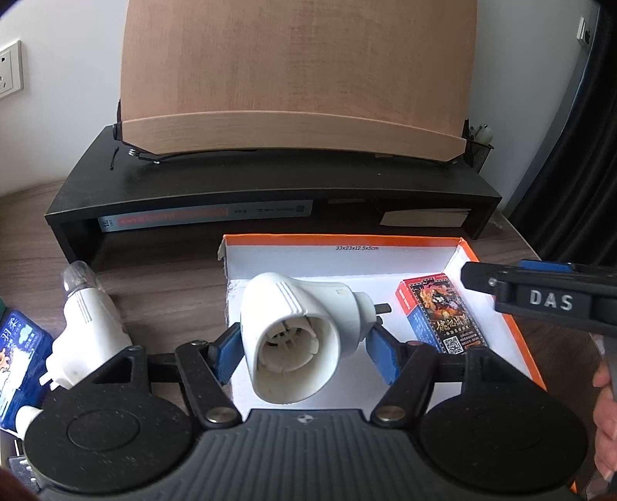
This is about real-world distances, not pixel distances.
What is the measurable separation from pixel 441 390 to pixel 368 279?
121 millimetres

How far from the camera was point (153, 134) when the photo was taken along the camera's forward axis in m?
0.203

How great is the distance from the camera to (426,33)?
0.728ft

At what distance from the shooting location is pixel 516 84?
40.1cm

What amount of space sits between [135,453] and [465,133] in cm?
52.2

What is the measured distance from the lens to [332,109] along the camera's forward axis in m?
0.252

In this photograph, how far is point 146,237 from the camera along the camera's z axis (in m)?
0.261

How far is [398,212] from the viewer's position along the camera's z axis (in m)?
0.306

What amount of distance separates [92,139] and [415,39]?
43.9 cm

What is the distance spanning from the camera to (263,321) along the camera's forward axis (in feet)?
0.339

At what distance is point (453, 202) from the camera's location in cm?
32.1

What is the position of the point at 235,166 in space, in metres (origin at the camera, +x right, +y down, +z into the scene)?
(-0.061, -0.083, 0.231)

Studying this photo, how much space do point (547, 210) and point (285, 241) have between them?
0.778 meters

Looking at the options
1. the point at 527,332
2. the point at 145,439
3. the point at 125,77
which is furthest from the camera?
the point at 527,332

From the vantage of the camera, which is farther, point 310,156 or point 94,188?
point 310,156

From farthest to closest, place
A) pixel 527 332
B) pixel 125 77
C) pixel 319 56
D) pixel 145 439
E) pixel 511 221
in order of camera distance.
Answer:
pixel 511 221 > pixel 527 332 > pixel 319 56 > pixel 125 77 > pixel 145 439

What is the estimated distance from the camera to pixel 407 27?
21.5 centimetres

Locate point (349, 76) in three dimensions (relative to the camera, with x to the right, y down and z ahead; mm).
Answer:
(41, -182, 237)

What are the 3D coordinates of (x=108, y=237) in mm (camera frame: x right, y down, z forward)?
(-210, -28, 252)

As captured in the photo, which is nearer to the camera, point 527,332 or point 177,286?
point 177,286

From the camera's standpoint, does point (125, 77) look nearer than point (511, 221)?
Yes

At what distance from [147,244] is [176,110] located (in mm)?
133

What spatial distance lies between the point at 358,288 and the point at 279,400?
0.154 metres
